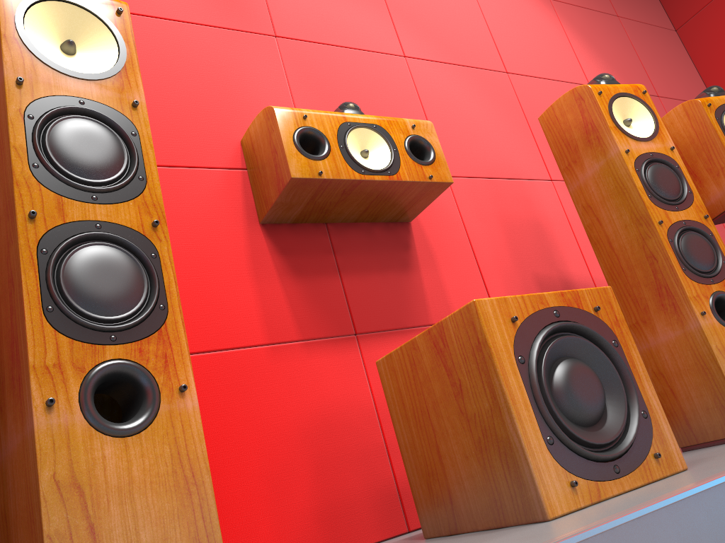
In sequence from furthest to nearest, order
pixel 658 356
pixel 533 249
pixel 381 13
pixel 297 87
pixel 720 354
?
pixel 381 13 > pixel 533 249 > pixel 297 87 > pixel 658 356 > pixel 720 354

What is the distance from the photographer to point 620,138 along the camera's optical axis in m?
1.69

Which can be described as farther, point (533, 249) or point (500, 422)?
point (533, 249)

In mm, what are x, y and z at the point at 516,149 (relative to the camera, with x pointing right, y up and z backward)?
(568, 451, -2317)

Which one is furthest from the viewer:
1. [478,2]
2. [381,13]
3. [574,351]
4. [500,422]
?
[478,2]

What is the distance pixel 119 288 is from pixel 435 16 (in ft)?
6.51

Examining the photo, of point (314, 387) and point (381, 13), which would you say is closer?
point (314, 387)

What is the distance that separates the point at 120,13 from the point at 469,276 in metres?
1.23

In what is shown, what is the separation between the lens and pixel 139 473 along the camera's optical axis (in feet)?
2.51

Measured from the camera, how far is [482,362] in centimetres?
104

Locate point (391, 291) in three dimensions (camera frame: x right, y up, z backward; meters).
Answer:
(0.08, -0.06, -1.77)

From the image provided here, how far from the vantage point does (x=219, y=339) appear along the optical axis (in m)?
1.47

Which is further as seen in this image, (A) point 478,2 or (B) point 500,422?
(A) point 478,2

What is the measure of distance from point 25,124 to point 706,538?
1.07 meters

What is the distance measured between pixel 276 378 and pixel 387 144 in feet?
2.22

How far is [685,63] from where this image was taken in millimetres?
3328

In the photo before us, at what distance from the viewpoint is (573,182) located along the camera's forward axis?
185 centimetres

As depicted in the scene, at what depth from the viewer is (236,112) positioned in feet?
5.83

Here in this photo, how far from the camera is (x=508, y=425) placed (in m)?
1.00

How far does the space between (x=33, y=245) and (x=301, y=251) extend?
917mm

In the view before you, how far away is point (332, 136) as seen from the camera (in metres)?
1.59

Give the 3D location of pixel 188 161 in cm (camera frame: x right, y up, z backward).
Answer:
(-45, 29, -164)

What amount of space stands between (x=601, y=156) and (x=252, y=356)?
1086mm
